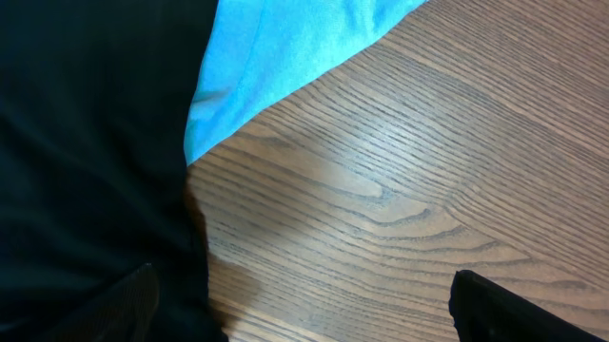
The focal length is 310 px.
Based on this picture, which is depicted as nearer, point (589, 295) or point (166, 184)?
point (166, 184)

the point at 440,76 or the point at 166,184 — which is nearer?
the point at 166,184

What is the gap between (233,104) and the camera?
0.655 feet

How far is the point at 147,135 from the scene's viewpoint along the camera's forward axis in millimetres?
185

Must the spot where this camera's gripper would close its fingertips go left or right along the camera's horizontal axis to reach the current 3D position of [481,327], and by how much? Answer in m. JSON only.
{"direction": "right", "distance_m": 0.047}

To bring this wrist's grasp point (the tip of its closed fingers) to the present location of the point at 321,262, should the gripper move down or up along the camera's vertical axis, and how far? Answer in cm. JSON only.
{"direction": "down", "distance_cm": 3.3}

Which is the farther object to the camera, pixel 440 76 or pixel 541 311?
pixel 440 76

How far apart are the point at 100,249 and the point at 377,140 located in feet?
0.617

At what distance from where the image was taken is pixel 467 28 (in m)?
0.208

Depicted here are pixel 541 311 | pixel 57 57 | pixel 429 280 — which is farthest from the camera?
pixel 429 280

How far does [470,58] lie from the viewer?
211 millimetres

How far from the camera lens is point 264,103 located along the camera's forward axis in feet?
0.662

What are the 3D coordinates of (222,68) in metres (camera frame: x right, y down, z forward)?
(-0.053, -0.065, 0.195)

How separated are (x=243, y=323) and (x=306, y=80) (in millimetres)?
181

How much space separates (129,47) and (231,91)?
0.210 ft

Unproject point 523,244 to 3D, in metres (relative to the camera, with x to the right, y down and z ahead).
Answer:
(0.168, 0.056, 0.235)

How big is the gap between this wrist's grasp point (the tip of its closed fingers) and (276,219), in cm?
12.4

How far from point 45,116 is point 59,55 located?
37 millimetres

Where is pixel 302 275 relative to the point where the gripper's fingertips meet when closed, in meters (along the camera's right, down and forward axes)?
(-0.002, 0.042, 0.131)

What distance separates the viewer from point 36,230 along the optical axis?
0.177m

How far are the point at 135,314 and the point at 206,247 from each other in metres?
0.136

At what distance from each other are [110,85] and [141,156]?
4.6 cm

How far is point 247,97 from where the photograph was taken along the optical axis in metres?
0.200

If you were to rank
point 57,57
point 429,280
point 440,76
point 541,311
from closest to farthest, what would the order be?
point 541,311 → point 57,57 → point 440,76 → point 429,280

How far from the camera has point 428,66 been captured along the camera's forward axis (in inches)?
8.26

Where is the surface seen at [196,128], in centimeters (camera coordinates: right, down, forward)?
(-7.0, -2.8, 19.9)

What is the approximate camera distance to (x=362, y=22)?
0.648 ft
